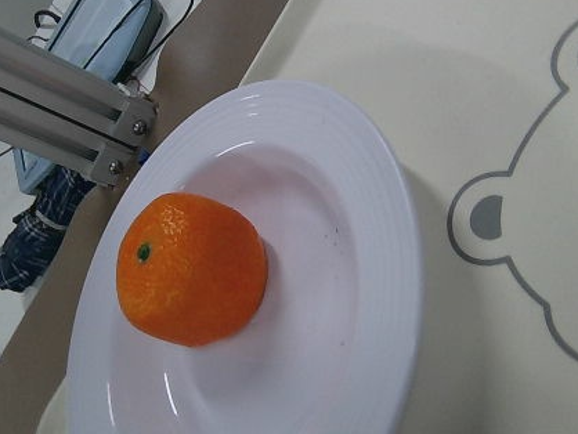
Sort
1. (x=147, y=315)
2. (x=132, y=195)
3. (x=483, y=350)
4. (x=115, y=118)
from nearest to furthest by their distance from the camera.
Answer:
(x=483, y=350)
(x=147, y=315)
(x=132, y=195)
(x=115, y=118)

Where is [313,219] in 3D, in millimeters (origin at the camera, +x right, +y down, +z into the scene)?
(11, 1, 300)

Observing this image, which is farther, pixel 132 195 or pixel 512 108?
pixel 132 195

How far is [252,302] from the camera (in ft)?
0.98

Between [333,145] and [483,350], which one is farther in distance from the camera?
[333,145]

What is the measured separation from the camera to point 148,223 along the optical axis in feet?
0.94

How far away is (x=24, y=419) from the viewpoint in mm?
434

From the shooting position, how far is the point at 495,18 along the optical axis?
26.5 cm

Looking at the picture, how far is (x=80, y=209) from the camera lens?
46.8 centimetres

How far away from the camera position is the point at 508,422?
8.38 inches

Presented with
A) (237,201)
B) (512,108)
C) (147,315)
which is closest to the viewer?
(512,108)

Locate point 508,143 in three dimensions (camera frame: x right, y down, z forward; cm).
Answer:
(8.1, -2.8, 24.3)

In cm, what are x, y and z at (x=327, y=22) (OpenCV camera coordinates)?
(2.0, -10.4, 33.9)

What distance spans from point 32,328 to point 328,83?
0.30 metres

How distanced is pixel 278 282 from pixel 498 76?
0.13m

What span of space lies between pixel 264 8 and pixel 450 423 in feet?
0.86

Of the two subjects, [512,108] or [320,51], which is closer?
[512,108]

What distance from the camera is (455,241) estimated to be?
246 millimetres

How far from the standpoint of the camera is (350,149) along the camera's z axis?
0.818 ft

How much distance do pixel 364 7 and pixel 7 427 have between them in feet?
1.21

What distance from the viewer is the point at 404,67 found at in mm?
291

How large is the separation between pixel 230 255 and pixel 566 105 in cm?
14.5

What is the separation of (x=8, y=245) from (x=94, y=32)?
28.0 cm
